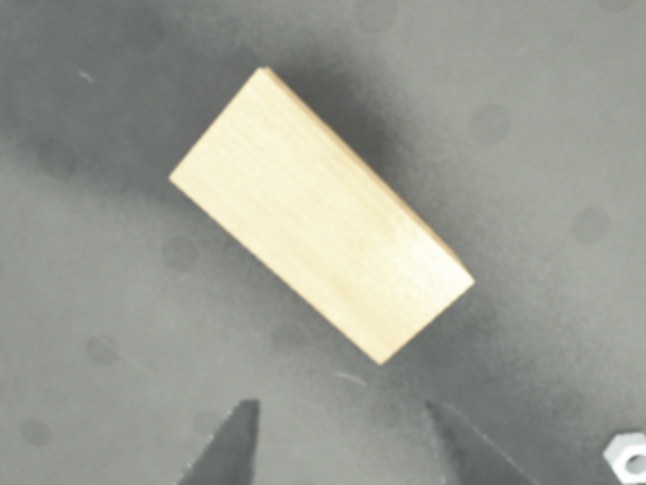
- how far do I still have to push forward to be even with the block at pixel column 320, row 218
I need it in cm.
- Roughly 5.5 cm.
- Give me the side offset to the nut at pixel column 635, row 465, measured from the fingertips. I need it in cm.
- Right by 12.0 cm.
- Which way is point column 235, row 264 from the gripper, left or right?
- Left.
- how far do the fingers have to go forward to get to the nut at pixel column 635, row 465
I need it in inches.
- Roughly 3.0 in.
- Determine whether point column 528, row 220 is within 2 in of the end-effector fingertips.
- No.
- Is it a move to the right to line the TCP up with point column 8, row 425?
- No.
